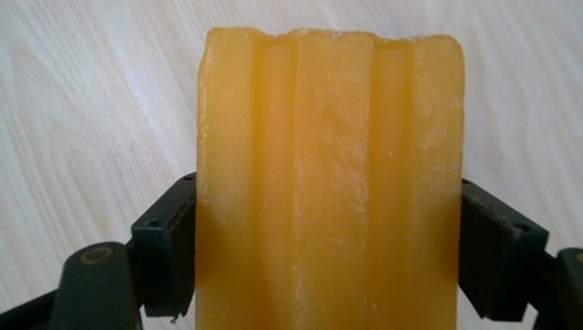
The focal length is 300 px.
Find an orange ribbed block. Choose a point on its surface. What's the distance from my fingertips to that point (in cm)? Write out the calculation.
Where the fingertips would meet: pixel (314, 182), depth: about 11.2 cm
Orange ribbed block: pixel (330, 179), depth: about 7.1 cm
Ahead = object depth - fingertip depth = 7.1 - 11.2 = -4.1 cm
Right of the fingertips: about 0.1 cm
Down from the fingertips: about -0.3 cm
Straight-line distance = sqrt(ahead^2 + right^2 + down^2) = sqrt((-4.1)^2 + 0.1^2 + (-0.3)^2) = 4.1 cm
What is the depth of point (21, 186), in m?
0.130
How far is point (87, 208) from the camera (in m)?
0.131
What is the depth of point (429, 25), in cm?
13.8
